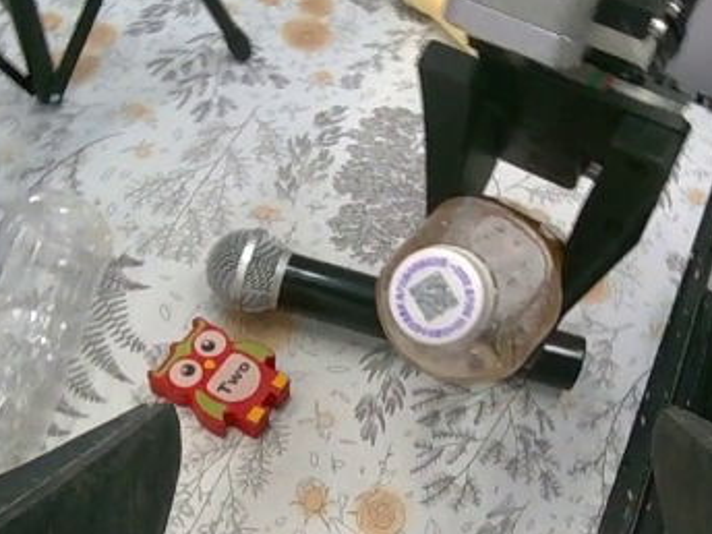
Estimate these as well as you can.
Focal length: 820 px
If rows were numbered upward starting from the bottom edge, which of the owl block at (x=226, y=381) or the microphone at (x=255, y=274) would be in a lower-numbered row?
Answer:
the owl block
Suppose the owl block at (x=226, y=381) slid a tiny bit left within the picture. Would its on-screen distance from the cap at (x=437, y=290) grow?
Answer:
yes
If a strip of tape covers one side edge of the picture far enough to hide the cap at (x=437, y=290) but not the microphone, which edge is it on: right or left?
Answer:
right
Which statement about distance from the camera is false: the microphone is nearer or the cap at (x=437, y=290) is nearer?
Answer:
the microphone is nearer
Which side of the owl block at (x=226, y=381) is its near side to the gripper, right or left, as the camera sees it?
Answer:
right
